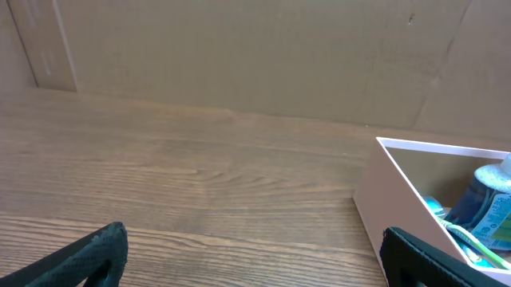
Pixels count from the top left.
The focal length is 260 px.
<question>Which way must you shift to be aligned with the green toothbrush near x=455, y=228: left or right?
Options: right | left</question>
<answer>right</answer>
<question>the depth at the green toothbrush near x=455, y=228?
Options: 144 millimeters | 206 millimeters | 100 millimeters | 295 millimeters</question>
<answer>295 millimeters</answer>
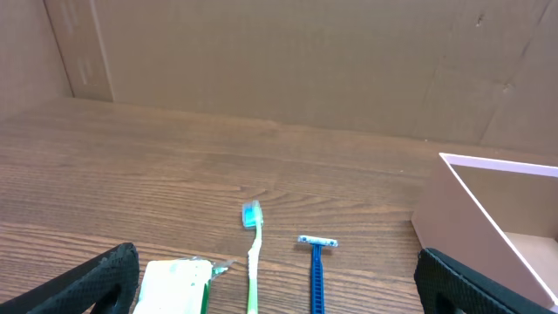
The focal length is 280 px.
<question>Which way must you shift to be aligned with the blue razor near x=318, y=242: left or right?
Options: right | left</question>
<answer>right</answer>
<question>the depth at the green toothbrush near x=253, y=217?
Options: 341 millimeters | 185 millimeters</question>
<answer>341 millimeters</answer>
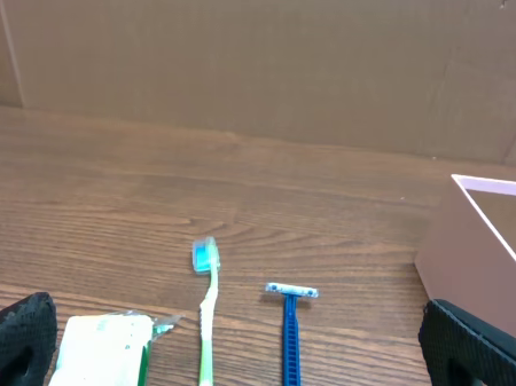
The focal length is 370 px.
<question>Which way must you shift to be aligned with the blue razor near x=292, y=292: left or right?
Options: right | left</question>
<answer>right</answer>
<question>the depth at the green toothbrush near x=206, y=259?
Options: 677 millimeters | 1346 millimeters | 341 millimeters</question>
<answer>341 millimeters</answer>
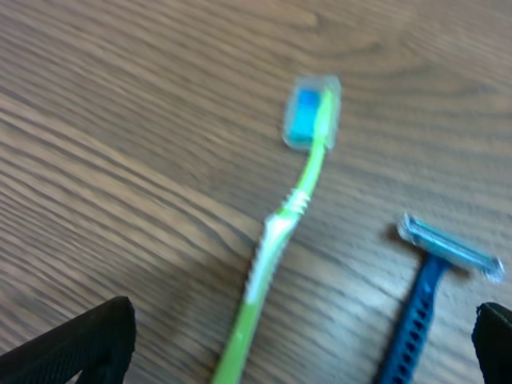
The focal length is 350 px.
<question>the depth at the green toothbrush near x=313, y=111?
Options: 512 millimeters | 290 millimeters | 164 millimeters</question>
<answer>164 millimeters</answer>
